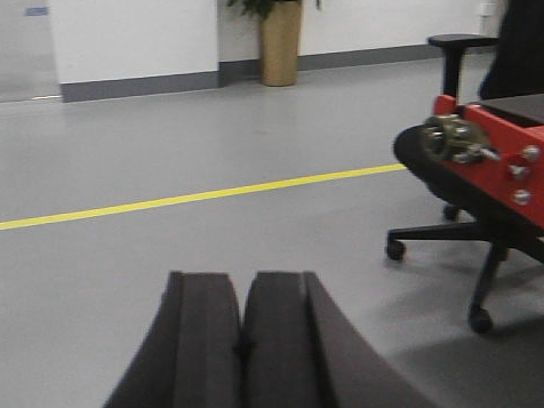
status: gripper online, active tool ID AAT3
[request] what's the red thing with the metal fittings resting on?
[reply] The seat of the black chair
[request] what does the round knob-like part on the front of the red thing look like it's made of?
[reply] It looks like metal.
[request] Determine whether the spot at pixel x=298, y=360 is located at a distance greater than 0.2 metres from the camera. Write 1 for yes and 0 for no.
[reply] 0
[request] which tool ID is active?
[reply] AAT3
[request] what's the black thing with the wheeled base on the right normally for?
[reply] It's an office chair, used for sitting on.
